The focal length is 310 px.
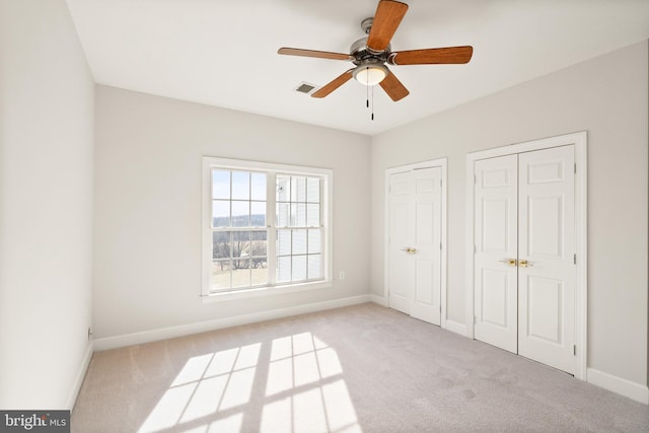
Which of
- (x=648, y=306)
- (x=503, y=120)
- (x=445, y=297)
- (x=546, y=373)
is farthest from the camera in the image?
(x=445, y=297)

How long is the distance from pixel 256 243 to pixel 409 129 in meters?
2.77

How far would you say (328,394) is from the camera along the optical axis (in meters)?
2.44

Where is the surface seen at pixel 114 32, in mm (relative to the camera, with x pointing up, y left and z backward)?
(1429, 1638, -2377)

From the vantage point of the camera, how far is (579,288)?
275 centimetres

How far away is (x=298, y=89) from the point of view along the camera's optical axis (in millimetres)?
3369

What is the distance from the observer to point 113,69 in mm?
2918

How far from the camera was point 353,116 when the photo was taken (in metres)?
4.25

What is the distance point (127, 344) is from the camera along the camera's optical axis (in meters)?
3.31

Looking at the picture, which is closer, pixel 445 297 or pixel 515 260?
pixel 515 260

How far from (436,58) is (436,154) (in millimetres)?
2130

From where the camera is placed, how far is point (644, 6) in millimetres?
2043

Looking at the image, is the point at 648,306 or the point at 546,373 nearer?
the point at 648,306

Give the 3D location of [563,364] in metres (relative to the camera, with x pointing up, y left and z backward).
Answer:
(-1.38, -2.23, -2.85)

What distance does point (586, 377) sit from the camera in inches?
106

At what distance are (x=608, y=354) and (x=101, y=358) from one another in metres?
4.63

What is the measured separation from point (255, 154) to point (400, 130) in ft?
7.26

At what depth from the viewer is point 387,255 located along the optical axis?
4.89 m

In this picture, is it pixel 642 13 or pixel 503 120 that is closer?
pixel 642 13

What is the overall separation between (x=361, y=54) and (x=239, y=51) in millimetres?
1075

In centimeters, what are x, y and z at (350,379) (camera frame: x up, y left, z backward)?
(-143, -23, -268)

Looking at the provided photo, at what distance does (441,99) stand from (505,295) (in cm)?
234

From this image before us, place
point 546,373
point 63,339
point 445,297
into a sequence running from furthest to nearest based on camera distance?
1. point 445,297
2. point 546,373
3. point 63,339
